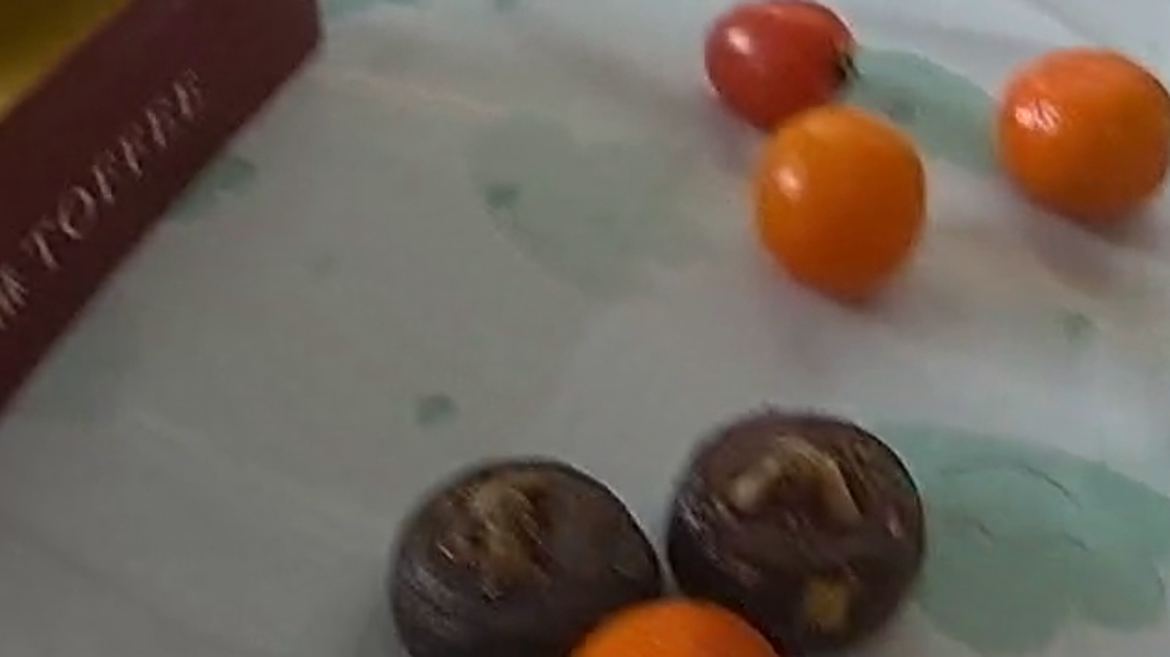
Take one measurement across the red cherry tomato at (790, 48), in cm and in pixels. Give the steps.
Actual size ≈ 3.3 cm
Endpoints: (712, 88), (843, 22)
Size in the image = √((843 - 712)² + (88 - 22)²) = 147 px
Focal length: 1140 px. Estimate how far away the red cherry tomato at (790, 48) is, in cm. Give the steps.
Distance from the camera = focal length · actual size / size in the image = 1140 · 3.3 / 147 = 25.6 cm
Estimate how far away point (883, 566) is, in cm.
16.2
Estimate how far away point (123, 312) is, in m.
0.225
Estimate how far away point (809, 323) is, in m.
0.217
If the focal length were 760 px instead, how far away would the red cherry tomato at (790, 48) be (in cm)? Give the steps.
Distance from the camera = focal length · actual size / size in the image = 760 · 3.3 / 147 = 17.1 cm
